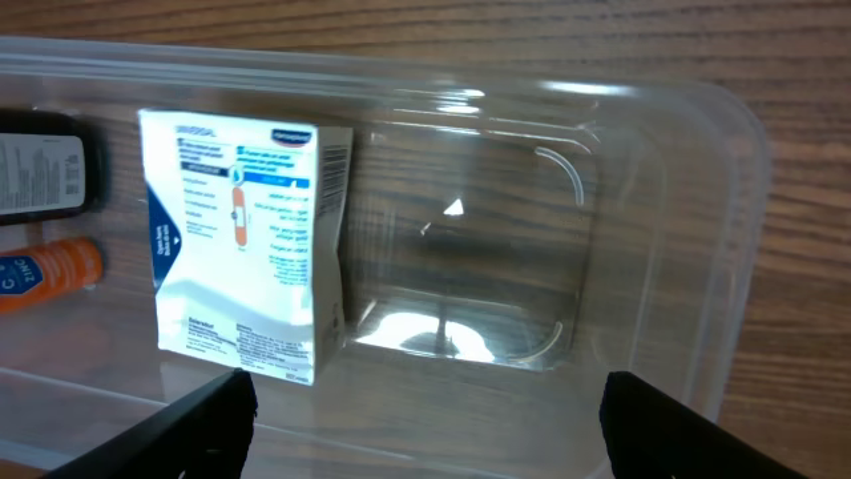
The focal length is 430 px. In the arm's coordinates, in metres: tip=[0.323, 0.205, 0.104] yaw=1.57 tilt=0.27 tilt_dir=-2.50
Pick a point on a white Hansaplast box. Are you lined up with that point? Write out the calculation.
White Hansaplast box: pixel (246, 177)
Where the gripper would land: (461, 262)
Error right in the image ≈ -0.080 m
Error up in the image ≈ 0.041 m
Image right, in the arm's axes = (cos(yaw), sin(yaw)) = (cos(1.57), sin(1.57)) = (0.001, 1.000)
Image up, in the arm's axes = (-sin(yaw), cos(yaw)) = (-1.000, 0.001)
Move = error right × image right + error up × image up = -0.080 × (0.001, 1.000) + 0.041 × (-1.000, 0.001) = (-0.041, -0.080) m
Target = tip + move = (0.323, 0.205) + (-0.041, -0.080) = (0.282, 0.125) m
Distance to move = √((-0.041)² + (-0.080)²) = 0.090 m
Lined up (within 0.02 m)? 0.090 ≥ 0.02, so no
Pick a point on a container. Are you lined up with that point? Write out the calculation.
Container: pixel (556, 198)
Where the gripper would land: (461, 262)
Error right in the image ≈ 0.041 m
Error up in the image ≈ 0.031 m
Image right, in the arm's axes = (cos(yaw), sin(yaw)) = (cos(1.57), sin(1.57)) = (0.001, 1.000)
Image up, in the arm's axes = (-sin(yaw), cos(yaw)) = (-1.000, 0.001)
Move = error right × image right + error up × image up = 0.041 × (0.001, 1.000) + 0.031 × (-1.000, 0.001) = (-0.031, 0.041) m
Target = tip + move = (0.323, 0.205) + (-0.031, 0.041) = (0.292, 0.246) m
Distance to move = √((-0.031)² + 0.041²) = 0.051 m
Lined up (within 0.02 m)? 0.051 ≥ 0.02, so no
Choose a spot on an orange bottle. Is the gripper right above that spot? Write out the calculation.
Orange bottle: pixel (45, 270)
Where the gripper would land: (461, 262)
Error right in the image ≈ -0.203 m
Error up in the image ≈ -0.008 m
Image right, in the arm's axes = (cos(yaw), sin(yaw)) = (cos(1.57), sin(1.57)) = (0.001, 1.000)
Image up, in the arm's axes = (-sin(yaw), cos(yaw)) = (-1.000, 0.001)
Move = error right × image right + error up × image up = -0.203 × (0.001, 1.000) + (-0.008) × (-1.000, 0.001) = (0.008, -0.203) m
Target = tip + move = (0.323, 0.205) + (0.008, -0.203) = (0.331, 0.002) m
Distance to move = √(0.008² + (-0.203)²) = 0.203 m
Lined up (within 0.02 m)? 0.203 ≥ 0.02, so no
